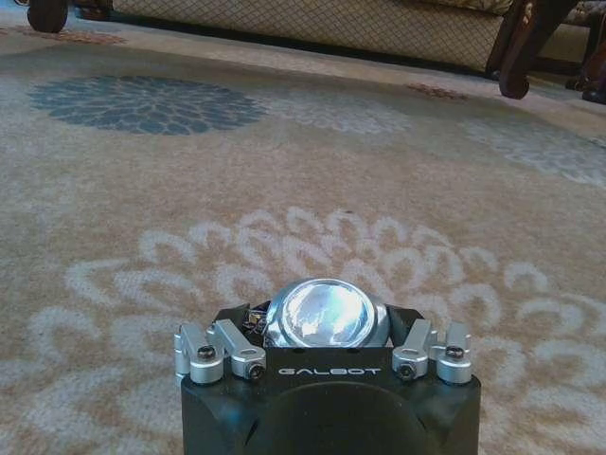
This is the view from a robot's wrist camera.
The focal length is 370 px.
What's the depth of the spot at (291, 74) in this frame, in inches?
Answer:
41.6 in
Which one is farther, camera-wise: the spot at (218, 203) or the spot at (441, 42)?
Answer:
the spot at (441, 42)
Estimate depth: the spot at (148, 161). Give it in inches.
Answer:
16.8 in
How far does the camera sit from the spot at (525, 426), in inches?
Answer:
8.0 in
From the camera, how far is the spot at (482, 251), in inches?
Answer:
14.0 in
